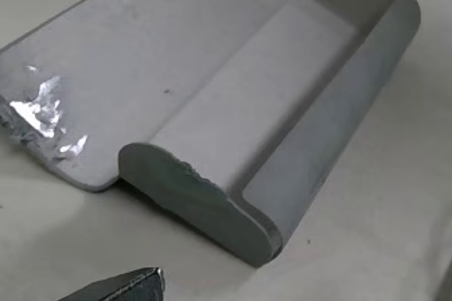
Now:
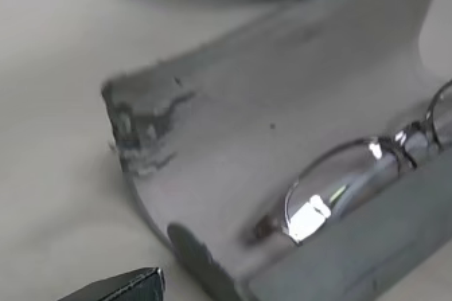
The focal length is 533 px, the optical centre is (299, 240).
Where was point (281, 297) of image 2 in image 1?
moved
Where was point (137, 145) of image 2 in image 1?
moved
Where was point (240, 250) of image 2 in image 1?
moved
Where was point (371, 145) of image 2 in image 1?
moved
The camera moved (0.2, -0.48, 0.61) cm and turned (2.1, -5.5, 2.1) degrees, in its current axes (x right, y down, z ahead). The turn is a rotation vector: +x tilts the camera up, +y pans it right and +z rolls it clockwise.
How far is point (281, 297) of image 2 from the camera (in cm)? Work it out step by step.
In image 1: it moved, so can't triangulate
Estimated depth ≈ 14.6 cm
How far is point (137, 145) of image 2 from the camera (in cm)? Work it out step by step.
In image 1: it moved, so can't triangulate
Estimated depth ≈ 19.4 cm
